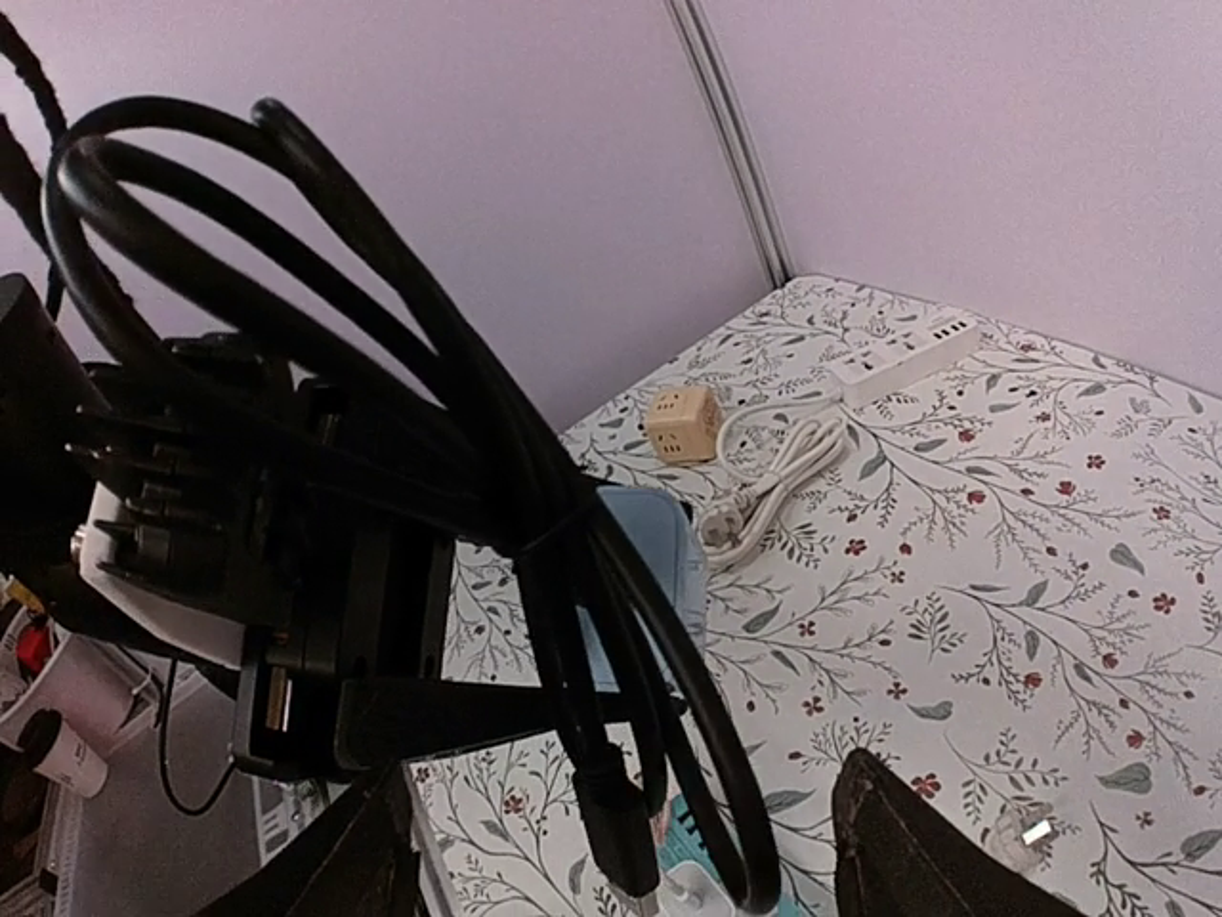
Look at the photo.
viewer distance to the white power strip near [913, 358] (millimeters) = 570
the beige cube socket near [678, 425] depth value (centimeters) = 59.6
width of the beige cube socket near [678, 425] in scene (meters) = 0.074
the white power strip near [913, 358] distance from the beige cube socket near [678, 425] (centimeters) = 23.6
